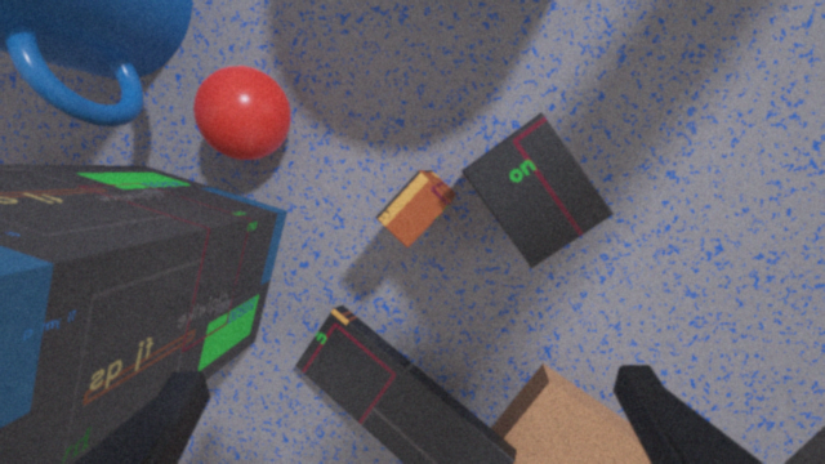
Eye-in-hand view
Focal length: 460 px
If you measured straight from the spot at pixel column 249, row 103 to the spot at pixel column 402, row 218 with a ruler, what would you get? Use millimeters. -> 92
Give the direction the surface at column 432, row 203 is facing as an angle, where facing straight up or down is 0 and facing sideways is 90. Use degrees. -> 0
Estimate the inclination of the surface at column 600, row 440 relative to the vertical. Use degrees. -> 90
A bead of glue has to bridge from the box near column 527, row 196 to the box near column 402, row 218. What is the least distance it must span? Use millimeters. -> 11
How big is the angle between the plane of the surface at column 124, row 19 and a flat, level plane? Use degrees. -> 90
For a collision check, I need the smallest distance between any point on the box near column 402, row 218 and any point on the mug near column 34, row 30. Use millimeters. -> 133
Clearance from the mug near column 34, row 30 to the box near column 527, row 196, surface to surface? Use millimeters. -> 163
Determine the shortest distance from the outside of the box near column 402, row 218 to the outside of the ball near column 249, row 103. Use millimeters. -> 66
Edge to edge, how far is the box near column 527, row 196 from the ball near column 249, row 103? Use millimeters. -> 92
